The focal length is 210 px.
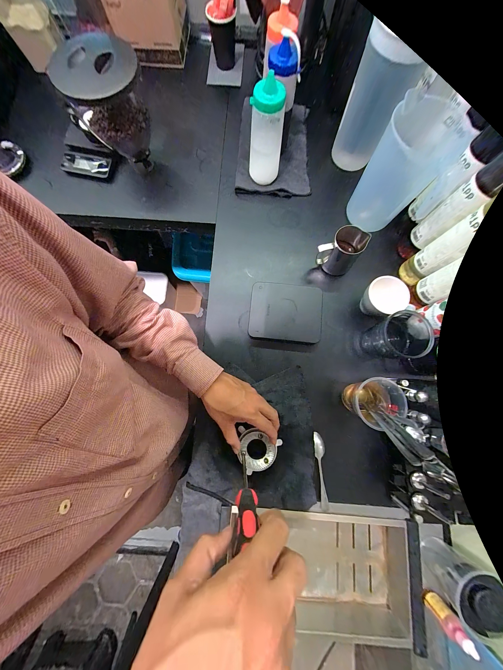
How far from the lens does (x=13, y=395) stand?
0.481 ft

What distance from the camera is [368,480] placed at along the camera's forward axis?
43.5cm

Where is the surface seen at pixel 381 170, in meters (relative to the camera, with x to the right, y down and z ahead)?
(0.262, -0.332, 0.432)

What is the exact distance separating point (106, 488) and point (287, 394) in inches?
12.87

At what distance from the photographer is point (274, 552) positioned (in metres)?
0.160

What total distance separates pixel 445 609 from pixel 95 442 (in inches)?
24.33

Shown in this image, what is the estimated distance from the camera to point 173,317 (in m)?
0.378

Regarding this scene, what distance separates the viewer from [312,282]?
516 mm

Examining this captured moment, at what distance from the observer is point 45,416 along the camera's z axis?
167 millimetres

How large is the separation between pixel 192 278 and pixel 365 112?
810 millimetres

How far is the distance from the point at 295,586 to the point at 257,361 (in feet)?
1.141

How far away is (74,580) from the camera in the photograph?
0.749 feet

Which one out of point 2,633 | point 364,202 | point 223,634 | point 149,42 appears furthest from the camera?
point 149,42

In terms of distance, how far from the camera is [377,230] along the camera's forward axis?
0.539 meters

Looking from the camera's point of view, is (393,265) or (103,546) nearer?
(103,546)

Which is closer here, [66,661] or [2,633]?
[2,633]

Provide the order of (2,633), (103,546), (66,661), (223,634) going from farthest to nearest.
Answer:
(66,661) → (103,546) → (2,633) → (223,634)

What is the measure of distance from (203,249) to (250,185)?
0.508 metres

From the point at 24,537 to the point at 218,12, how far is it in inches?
39.26

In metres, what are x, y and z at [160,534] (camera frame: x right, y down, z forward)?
(-0.510, 1.118, 1.196)

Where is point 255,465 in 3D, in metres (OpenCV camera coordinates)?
(0.006, 0.235, 0.384)

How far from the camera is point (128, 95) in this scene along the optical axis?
0.429 metres

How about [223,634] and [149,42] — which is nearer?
[223,634]
